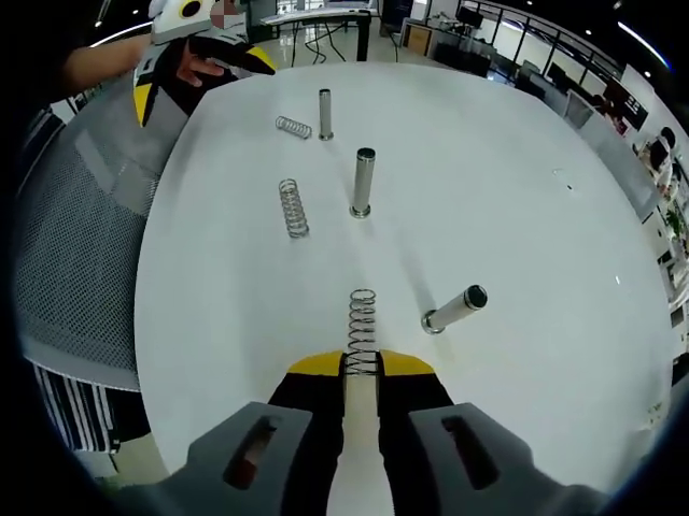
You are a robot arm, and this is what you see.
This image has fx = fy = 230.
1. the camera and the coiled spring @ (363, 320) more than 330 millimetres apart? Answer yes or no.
No
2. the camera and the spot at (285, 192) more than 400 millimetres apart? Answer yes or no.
No
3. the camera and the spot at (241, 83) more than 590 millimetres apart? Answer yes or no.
No
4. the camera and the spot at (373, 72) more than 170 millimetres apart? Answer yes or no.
Yes
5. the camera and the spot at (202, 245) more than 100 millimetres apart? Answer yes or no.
Yes
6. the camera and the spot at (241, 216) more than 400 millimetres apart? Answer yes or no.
No
